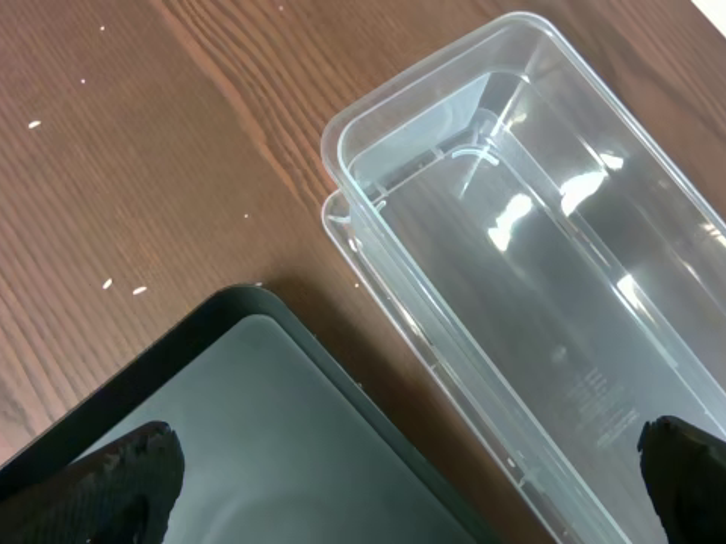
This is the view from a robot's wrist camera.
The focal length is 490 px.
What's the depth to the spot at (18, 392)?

Approximately 28.1 cm

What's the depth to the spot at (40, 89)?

Approximately 32.6 cm

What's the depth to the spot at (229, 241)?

Approximately 30.7 cm

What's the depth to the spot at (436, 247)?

Approximately 31.0 cm

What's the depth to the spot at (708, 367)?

Approximately 29.8 cm

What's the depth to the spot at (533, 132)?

Approximately 33.0 cm

